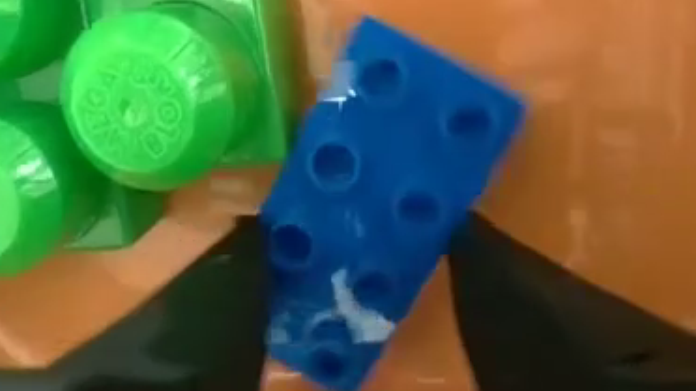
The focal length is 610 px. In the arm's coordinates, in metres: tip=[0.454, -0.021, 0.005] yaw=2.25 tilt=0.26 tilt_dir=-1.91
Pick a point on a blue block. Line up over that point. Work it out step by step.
Blue block: pixel (380, 210)
Where the gripper would land: (362, 254)
Gap right in the picture ≈ 0.004 m
Gap up in the picture ≈ 0.011 m
Picture right, in the arm's axes = (cos(yaw), sin(yaw)) = (cos(2.25), sin(2.25)) = (-0.628, 0.778)
Picture up, in the arm's axes = (-sin(yaw), cos(yaw)) = (-0.778, -0.628)
Move = gap right × picture right + gap up × picture up = 0.004 × (-0.628, 0.778) + 0.011 × (-0.778, -0.628) = (-0.011, -0.004) m
Goal = tip + move = (0.454, -0.021) + (-0.011, -0.004) = (0.443, -0.025) m
Length of the move = √((-0.011)² + (-0.004)²) = 0.012 m
Lined up before moving (within 0.02 m)? 0.012 < 0.02, so yes
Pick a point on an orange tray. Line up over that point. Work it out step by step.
Orange tray: pixel (601, 28)
Where the gripper would land: (362, 254)
Gap right in the picture ≈ 0.038 m
Gap up in the picture ≈ 0.040 m
Picture right, in the arm's axes = (cos(yaw), sin(yaw)) = (cos(2.25), sin(2.25)) = (-0.628, 0.778)
Picture up, in the arm's axes = (-sin(yaw), cos(yaw)) = (-0.778, -0.628)
Move = gap right × picture right + gap up × picture up = 0.038 × (-0.628, 0.778) + 0.040 × (-0.778, -0.628) = (-0.055, 0.004) m
Goal = tip + move = (0.454, -0.021) + (-0.055, 0.004) = (0.399, -0.017) m
Length of the move = √((-0.055)² + 0.004²) = 0.055 m
Lined up before moving (within 0.02 m)? 0.055 ≥ 0.02, so no
